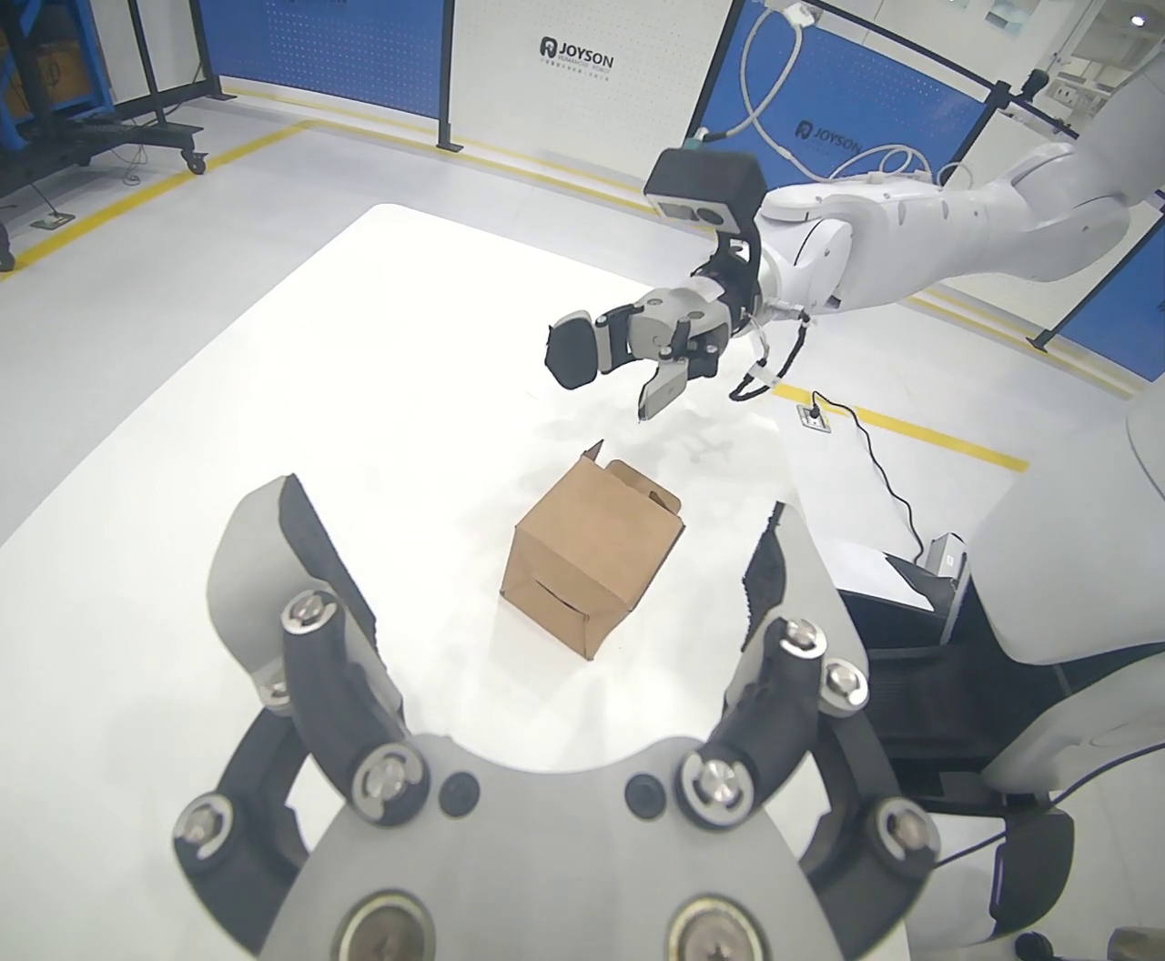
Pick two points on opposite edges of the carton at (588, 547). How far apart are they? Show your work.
Real span ~ 7.7 cm
Endpoints: (532, 507), (645, 589)
Span in the image = sqrt((645 - 532)**2 + (589 - 507)**2) = 140 px
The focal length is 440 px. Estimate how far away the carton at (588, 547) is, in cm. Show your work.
Depth = focal length * real span / span in the image = 440 * 7.7 / 140 = 24.2 cm
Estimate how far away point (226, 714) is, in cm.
22.2
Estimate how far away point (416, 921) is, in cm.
4.6
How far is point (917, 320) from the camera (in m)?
2.615
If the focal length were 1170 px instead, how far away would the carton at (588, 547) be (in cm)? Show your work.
Depth = focal length * real span / span in the image = 1170 * 7.7 / 140 = 64.3 cm
